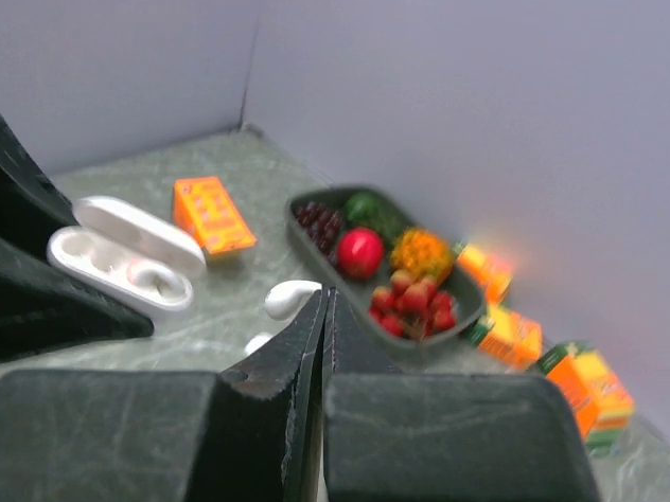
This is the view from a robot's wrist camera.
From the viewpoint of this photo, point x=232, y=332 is 58.1cm away.
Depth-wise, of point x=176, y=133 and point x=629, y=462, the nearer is point x=629, y=462.
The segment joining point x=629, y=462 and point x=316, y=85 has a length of 86.4cm.
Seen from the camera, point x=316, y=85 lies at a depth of 85.9cm.
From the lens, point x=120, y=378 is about 3.4cm away.
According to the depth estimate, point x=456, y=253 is 78.9cm from the camera.
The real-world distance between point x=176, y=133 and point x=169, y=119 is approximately 4.3cm.
